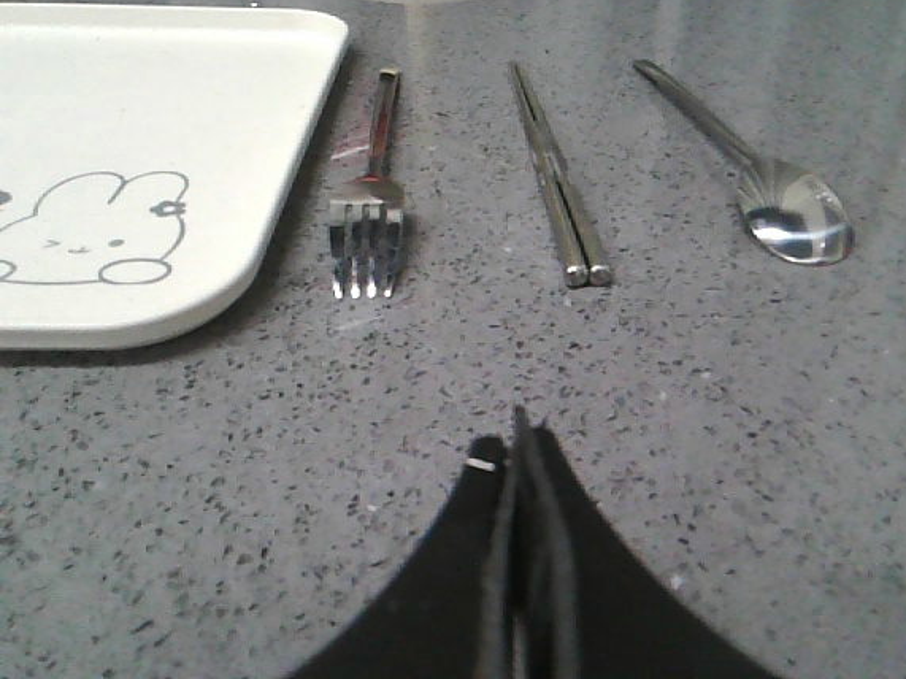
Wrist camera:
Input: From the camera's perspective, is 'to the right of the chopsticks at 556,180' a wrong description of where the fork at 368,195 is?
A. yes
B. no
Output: A
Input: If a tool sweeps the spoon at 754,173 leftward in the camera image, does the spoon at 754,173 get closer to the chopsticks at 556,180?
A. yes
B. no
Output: A
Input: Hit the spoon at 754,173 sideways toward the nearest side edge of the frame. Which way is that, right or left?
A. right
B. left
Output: A
